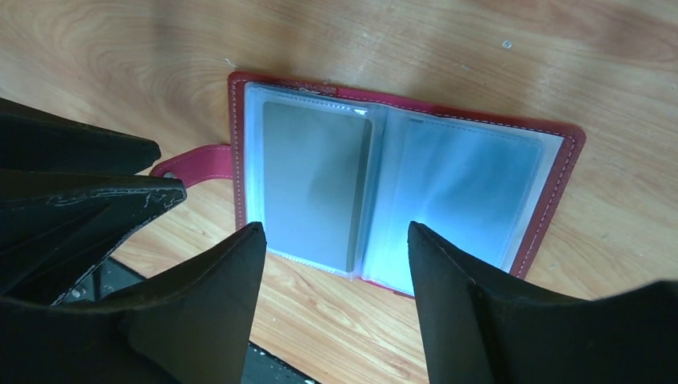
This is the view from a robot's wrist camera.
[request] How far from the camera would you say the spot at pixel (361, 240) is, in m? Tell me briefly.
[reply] The depth of the spot at pixel (361, 240) is 0.176 metres.
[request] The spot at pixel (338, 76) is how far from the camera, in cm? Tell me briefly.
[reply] The spot at pixel (338, 76) sits 15.6 centimetres from the camera.
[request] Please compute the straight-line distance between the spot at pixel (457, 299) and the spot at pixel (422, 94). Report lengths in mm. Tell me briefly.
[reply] distance from the spot at pixel (457, 299) to the spot at pixel (422, 94) is roughly 91 millimetres
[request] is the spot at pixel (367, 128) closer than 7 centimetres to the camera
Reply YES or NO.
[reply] NO
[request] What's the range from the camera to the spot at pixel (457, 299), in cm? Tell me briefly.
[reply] The spot at pixel (457, 299) has a depth from the camera of 8.6 centimetres.
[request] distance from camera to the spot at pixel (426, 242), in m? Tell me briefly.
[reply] The spot at pixel (426, 242) has a depth from the camera of 0.117 metres.
